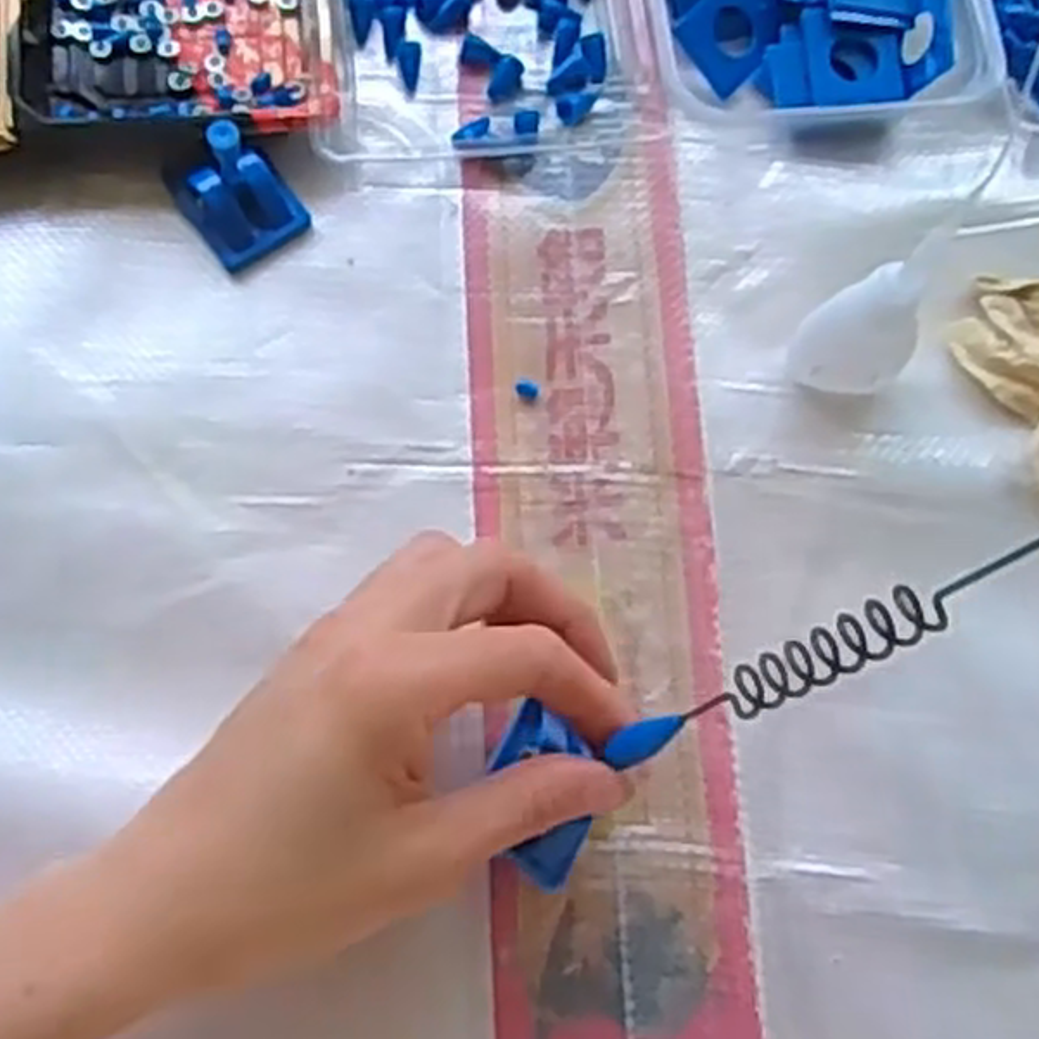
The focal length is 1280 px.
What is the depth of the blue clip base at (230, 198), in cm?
41.7
